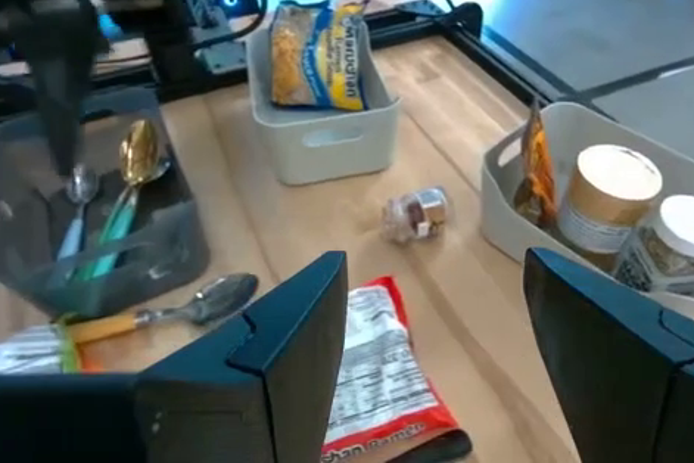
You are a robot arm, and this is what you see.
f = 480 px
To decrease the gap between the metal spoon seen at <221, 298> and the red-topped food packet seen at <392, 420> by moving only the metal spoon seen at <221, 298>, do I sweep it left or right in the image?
right
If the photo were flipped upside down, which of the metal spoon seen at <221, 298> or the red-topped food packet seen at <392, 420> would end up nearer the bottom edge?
the metal spoon
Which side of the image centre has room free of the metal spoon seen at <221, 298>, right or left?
right
